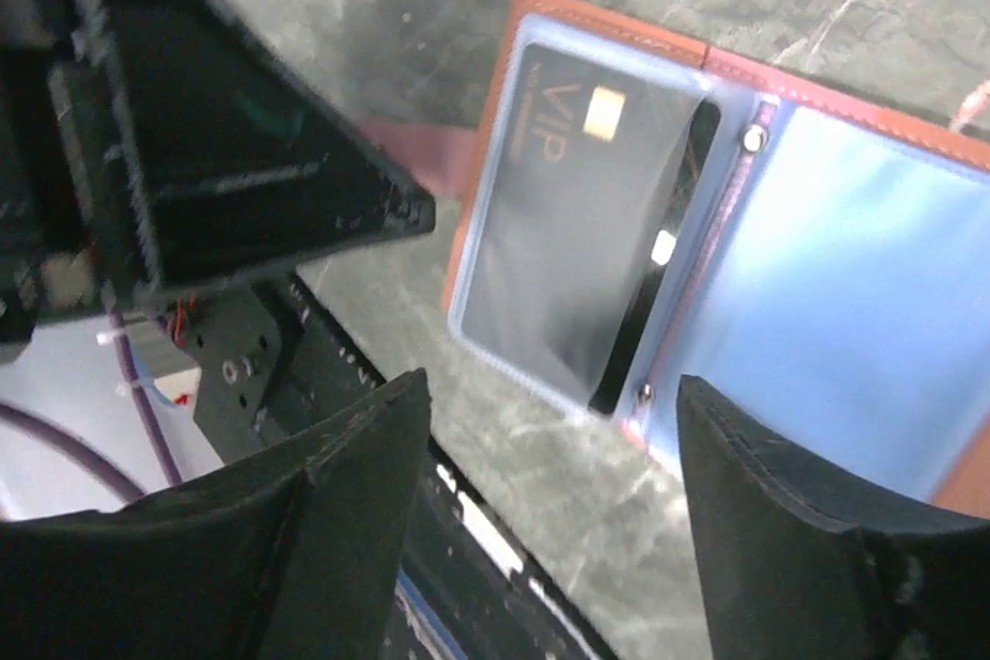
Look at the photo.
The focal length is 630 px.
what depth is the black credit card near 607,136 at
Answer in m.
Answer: Roughly 0.151 meters.
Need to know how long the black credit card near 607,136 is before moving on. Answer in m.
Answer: It's about 0.084 meters long.
